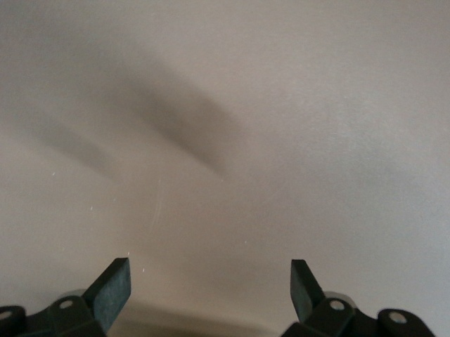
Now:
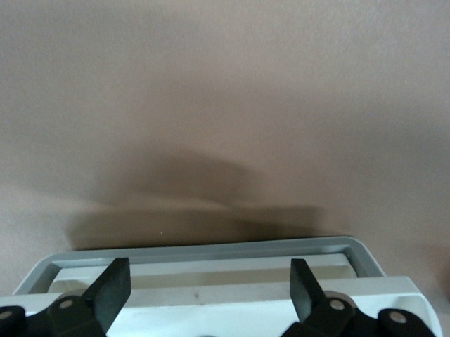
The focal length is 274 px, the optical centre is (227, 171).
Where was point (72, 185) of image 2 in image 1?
out of view
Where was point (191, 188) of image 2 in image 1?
out of view
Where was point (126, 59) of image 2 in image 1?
[172, 310]
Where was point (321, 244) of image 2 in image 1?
out of view
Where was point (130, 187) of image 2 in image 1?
out of view
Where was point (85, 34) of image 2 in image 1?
[155, 298]
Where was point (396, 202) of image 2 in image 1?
out of view
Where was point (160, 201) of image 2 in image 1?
out of view
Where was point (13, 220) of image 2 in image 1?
out of view
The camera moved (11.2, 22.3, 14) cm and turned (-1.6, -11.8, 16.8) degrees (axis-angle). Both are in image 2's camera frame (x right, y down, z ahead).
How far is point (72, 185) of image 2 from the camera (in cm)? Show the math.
Match in image 1: out of view, so can't triangulate
Depth by eye ≈ 21.8 cm
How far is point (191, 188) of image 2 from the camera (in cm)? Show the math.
Match in image 1: out of view, so can't triangulate
Depth by eye ≈ 21.9 cm
